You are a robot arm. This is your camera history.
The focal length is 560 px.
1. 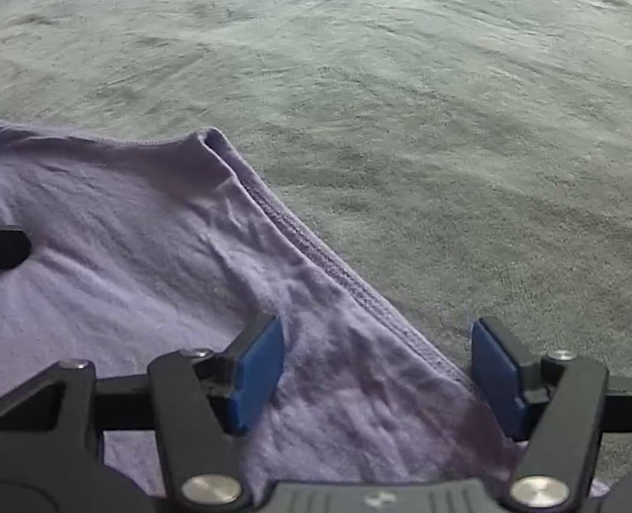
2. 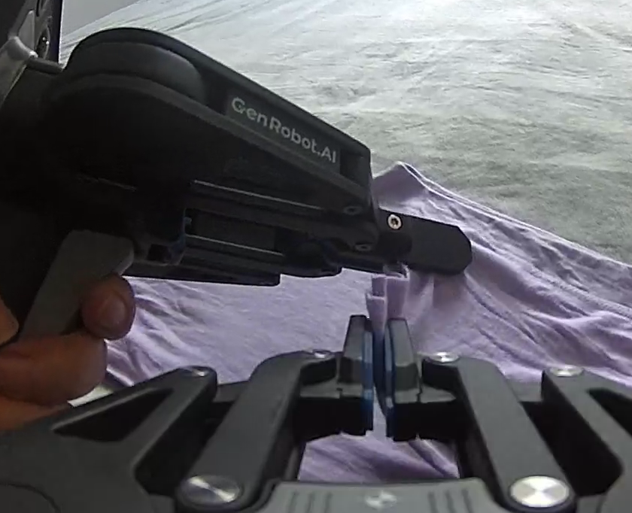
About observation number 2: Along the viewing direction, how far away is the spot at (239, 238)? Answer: 20.9 centimeters.
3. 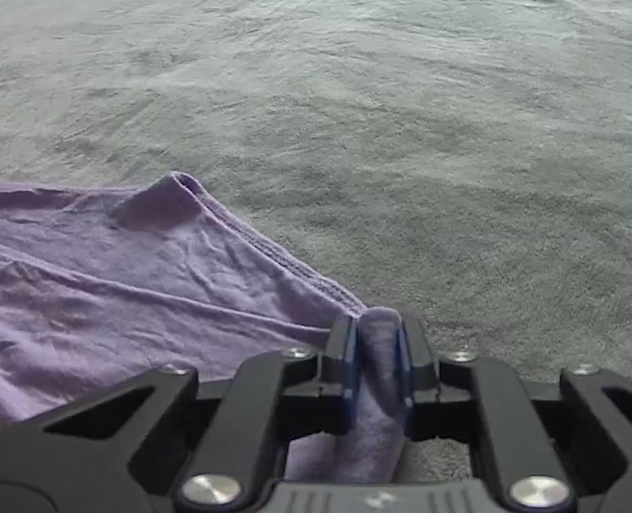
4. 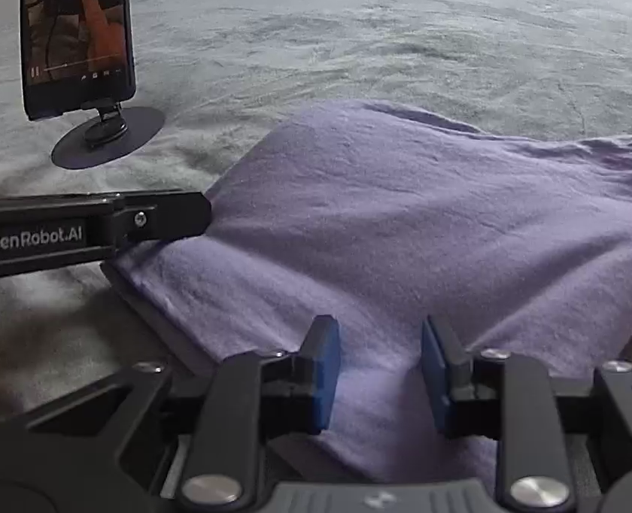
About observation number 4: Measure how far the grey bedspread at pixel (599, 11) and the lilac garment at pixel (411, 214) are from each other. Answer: 34.8 centimeters.
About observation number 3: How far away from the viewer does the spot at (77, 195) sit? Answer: 24.6 centimeters.
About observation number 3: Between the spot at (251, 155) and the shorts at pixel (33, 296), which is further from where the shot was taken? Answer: The spot at (251, 155).
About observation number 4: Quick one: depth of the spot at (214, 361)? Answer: 16.0 centimeters.
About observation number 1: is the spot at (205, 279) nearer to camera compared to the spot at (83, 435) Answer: No.
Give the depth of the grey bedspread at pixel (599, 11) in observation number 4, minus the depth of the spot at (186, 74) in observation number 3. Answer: 6.0 centimeters.
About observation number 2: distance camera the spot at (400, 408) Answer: 9.6 centimeters.
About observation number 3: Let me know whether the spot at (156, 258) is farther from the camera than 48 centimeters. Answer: No.
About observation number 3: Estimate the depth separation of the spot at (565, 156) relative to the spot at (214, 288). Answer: 3.1 centimeters.
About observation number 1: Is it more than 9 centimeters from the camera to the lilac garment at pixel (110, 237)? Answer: Yes.
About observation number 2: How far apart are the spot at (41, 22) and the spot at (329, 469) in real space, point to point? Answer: 18.0 centimeters.
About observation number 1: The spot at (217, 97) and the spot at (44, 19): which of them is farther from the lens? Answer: The spot at (44, 19).
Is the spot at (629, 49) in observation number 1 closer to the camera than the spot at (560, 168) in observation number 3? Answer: No.
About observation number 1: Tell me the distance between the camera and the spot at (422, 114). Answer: 25.3 centimeters.
